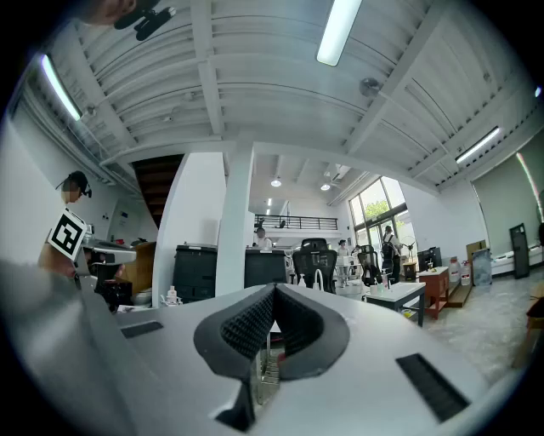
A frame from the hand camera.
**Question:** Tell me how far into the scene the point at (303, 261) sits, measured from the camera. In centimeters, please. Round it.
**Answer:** 147

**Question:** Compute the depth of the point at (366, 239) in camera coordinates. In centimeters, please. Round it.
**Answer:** 580

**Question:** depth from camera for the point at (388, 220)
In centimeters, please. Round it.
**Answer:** 457

